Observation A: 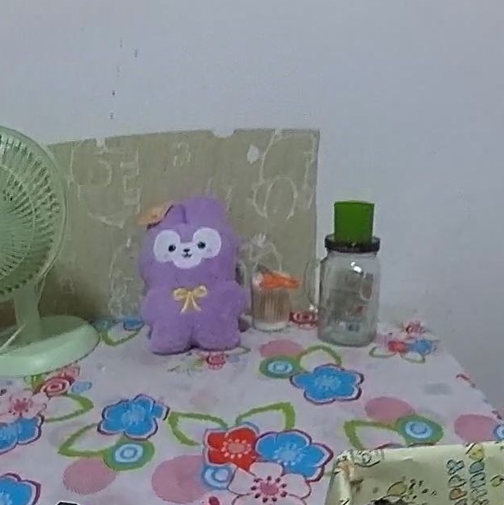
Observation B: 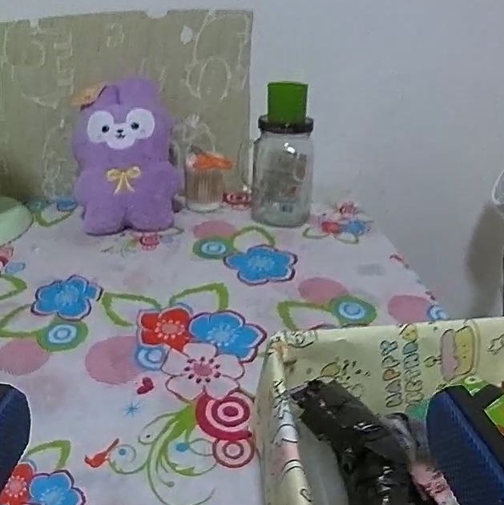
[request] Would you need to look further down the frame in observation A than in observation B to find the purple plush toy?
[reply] yes
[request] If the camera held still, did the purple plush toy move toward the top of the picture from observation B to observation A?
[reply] no
